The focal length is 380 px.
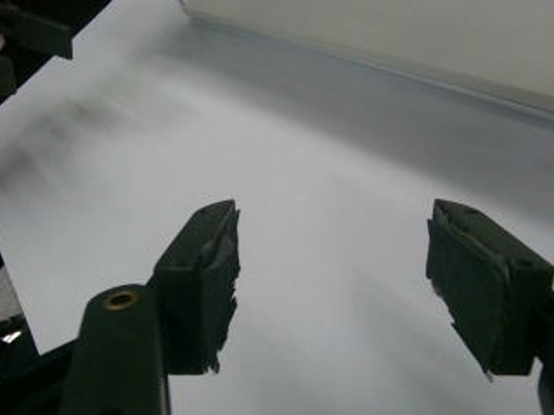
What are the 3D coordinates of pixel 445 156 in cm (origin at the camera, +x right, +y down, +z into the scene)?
(8.3, -2.5, 17.9)

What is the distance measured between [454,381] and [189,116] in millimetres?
244

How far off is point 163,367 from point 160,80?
1.062 ft

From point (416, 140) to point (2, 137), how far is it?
43.4 cm

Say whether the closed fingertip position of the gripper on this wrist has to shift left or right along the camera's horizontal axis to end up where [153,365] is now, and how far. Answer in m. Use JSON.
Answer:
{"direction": "left", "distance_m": 0.034}

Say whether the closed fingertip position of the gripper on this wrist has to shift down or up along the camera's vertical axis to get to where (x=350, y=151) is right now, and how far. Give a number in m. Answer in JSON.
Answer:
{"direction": "up", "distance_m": 0.038}

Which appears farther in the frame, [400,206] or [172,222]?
[172,222]

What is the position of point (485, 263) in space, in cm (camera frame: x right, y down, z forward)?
(4.2, 1.1, 7.2)

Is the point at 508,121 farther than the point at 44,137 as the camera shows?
No

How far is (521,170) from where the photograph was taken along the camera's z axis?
0.159 metres

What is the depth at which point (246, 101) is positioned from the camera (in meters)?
0.270

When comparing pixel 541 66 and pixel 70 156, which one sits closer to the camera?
pixel 541 66

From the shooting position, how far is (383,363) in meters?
0.150

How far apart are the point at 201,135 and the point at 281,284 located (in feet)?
0.448

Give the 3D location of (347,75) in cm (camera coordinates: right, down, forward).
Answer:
(4.5, -8.4, 23.6)

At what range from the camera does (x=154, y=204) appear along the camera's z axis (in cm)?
26.0

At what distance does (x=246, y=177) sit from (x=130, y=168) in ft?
0.359

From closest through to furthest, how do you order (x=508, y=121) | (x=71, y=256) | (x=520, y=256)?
(x=520, y=256) < (x=508, y=121) < (x=71, y=256)

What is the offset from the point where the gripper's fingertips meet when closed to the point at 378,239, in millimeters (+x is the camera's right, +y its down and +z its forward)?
(32, 9, 64)

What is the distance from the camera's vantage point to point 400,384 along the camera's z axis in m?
0.143

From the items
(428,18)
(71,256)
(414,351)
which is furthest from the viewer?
(71,256)

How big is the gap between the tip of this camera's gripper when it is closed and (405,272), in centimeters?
6.9

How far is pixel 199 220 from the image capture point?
0.090 meters

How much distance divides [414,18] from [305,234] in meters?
0.145

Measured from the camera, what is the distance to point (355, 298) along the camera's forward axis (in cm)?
16.7

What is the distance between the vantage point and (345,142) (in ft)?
0.694

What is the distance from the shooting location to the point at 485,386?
0.130 metres
